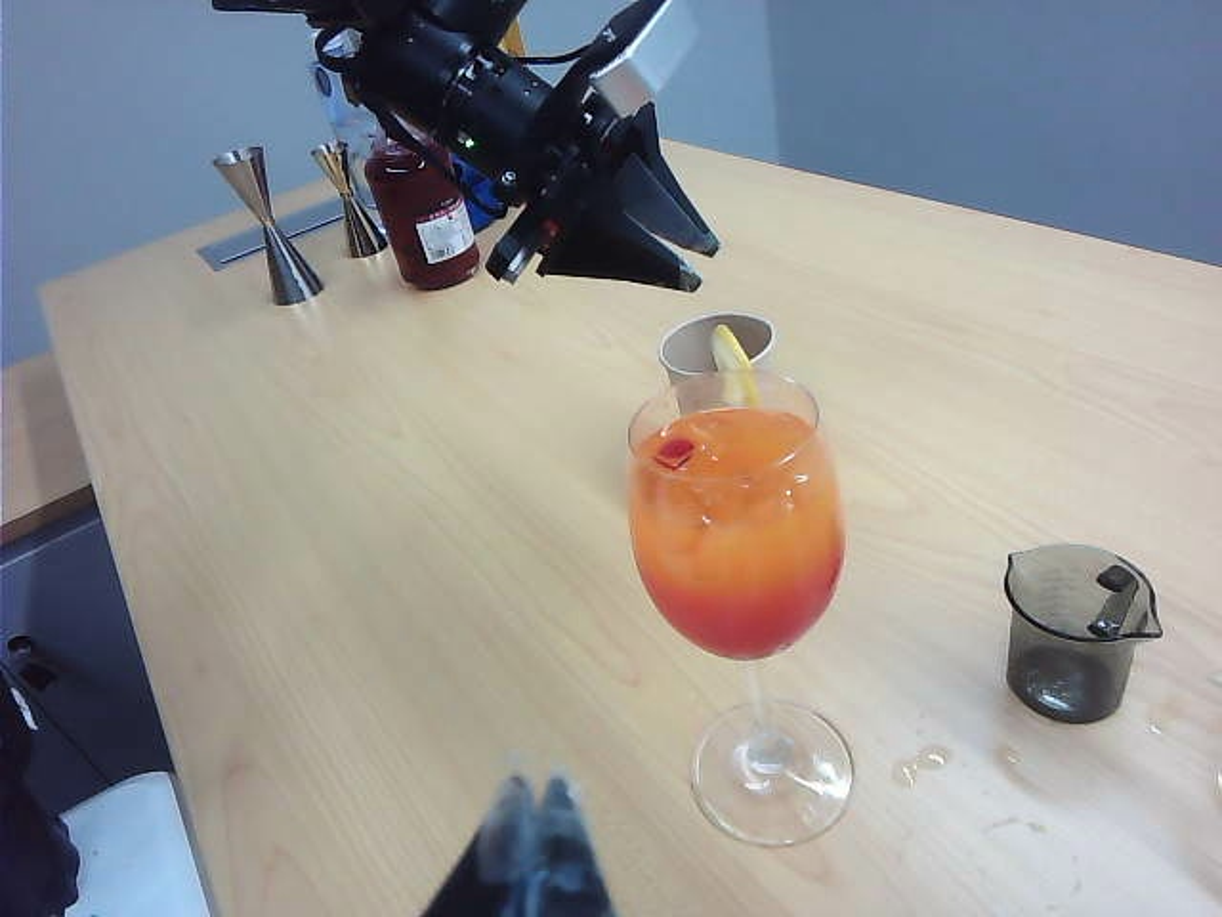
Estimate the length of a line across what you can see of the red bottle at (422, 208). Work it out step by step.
Real size ≈ 8.4 cm
Endpoints: (384, 222), (462, 195)
Size in pixels = √((462 − 384)² + (222 − 195)²) = 83 px
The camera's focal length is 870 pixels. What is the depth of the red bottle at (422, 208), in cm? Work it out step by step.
Depth = focal length × real size ÷ size in pixels = 870 × 8.4 ÷ 83 = 88.0 cm
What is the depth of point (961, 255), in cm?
77.7
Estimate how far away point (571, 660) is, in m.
0.482
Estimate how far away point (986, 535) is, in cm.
49.9
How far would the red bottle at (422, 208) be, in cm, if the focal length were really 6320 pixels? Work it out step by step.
Depth = focal length × real size ÷ size in pixels = 6320 × 8.4 ÷ 83 = 639.6 cm
